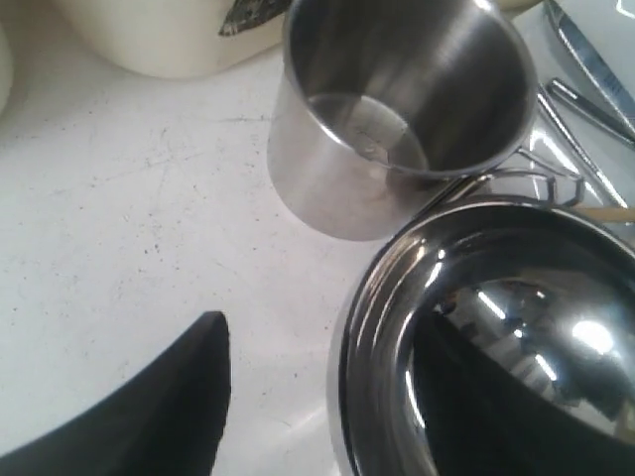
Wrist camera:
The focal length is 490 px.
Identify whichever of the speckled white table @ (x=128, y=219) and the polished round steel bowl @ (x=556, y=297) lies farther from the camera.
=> the speckled white table
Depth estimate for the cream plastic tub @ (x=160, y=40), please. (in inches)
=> 7.3 inches
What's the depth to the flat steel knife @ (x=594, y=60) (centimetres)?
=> 25.7 centimetres
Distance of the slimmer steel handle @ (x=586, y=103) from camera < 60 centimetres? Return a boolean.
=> true
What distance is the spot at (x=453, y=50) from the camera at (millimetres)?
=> 189 millimetres
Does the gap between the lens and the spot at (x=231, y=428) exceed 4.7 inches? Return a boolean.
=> true
